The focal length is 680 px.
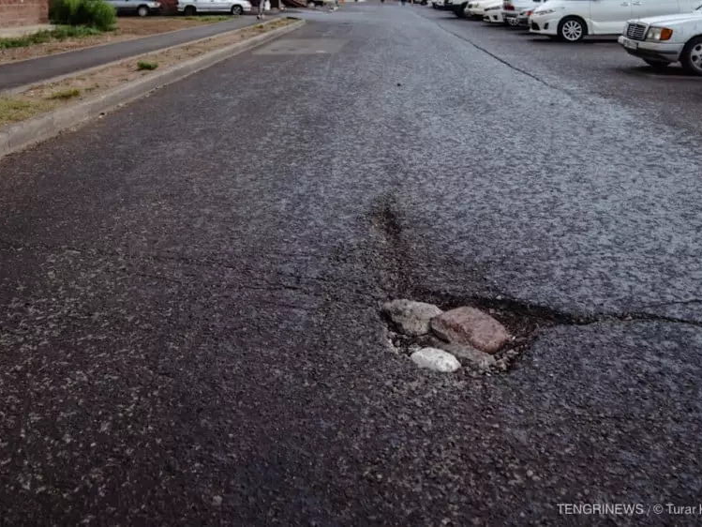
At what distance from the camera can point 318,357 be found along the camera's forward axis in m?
2.59

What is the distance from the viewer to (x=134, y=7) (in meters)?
36.9

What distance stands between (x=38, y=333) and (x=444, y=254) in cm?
199

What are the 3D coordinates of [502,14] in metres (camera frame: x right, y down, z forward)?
(5.14, -8.44, 23.24)

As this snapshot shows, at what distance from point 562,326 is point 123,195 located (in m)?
3.14

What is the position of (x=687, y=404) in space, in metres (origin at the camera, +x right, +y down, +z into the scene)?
(1.14, 0.48, 2.34)

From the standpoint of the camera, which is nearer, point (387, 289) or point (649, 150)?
point (387, 289)

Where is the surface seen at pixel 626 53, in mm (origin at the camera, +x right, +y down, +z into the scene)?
(5847, -4451, 14662)

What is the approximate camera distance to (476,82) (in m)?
9.94

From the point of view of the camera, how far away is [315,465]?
2.01 m

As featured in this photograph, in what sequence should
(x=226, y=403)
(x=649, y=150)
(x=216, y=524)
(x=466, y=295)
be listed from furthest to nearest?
1. (x=649, y=150)
2. (x=466, y=295)
3. (x=226, y=403)
4. (x=216, y=524)

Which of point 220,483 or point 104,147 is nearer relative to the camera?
point 220,483

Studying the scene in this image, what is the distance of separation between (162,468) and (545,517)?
109 centimetres

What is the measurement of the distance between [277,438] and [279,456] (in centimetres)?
9

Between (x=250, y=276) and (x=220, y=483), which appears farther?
(x=250, y=276)

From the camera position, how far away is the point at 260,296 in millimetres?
3100

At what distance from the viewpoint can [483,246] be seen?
372cm

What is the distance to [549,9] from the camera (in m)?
17.1

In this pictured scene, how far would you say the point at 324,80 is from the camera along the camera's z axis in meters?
10.5

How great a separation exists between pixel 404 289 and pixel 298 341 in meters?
0.67

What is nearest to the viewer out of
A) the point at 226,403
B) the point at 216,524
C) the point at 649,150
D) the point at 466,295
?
the point at 216,524

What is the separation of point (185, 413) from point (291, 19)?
2856 cm

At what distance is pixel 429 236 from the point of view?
3.84 meters
